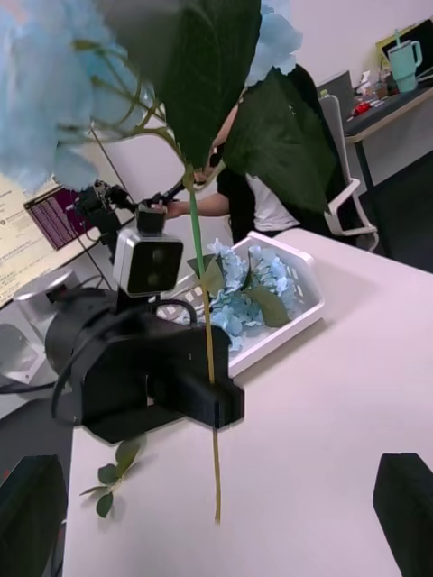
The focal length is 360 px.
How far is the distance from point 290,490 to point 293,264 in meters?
0.388

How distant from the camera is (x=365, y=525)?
0.361 meters

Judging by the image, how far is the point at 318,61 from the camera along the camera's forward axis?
220.9 centimetres

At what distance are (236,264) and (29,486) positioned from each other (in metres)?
0.648

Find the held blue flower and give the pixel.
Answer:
[63,99]

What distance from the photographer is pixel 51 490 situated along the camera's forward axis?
89mm

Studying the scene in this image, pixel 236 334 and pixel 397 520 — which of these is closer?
pixel 397 520

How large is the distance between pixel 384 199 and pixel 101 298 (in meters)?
2.705

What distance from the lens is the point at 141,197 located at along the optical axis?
2281 mm

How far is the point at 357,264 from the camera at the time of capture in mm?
745

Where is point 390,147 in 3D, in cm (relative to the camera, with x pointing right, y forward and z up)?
(137.2, 270.7, 109.8)

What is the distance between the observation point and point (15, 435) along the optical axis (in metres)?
2.295

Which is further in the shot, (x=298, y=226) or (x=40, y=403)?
(x=40, y=403)

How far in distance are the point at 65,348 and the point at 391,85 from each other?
7.395ft

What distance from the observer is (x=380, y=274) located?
68.1 cm

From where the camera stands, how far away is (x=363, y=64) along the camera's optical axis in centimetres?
229.5

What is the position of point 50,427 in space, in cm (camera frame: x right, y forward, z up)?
(-100.3, 218.1, -85.7)

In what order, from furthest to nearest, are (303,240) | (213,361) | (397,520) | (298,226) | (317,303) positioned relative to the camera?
(298,226)
(303,240)
(317,303)
(213,361)
(397,520)
